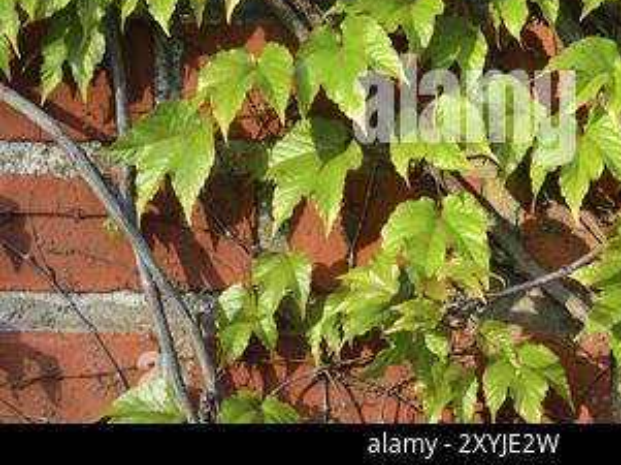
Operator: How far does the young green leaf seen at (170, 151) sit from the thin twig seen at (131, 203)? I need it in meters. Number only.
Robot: 0.06
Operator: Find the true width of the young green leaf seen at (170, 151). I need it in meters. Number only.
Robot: 0.08
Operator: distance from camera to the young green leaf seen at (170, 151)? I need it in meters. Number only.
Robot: 1.19
